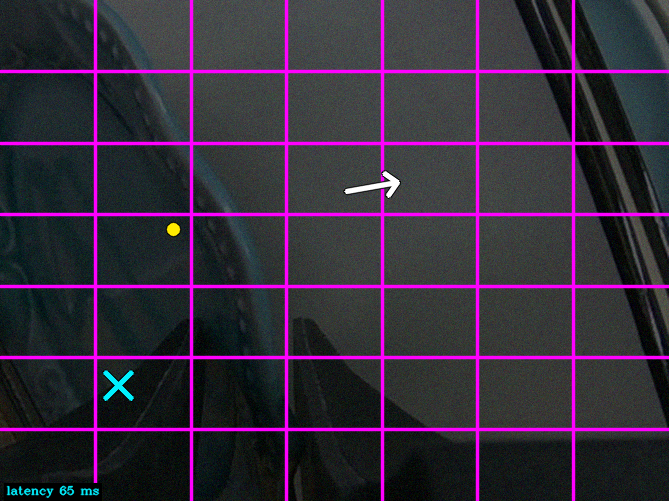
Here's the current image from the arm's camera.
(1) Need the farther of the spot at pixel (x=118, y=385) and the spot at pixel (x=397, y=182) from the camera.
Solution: the spot at pixel (x=397, y=182)
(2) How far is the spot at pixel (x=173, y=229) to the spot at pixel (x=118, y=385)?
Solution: 6.1 centimetres
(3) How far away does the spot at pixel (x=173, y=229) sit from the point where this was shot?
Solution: 15.3 centimetres
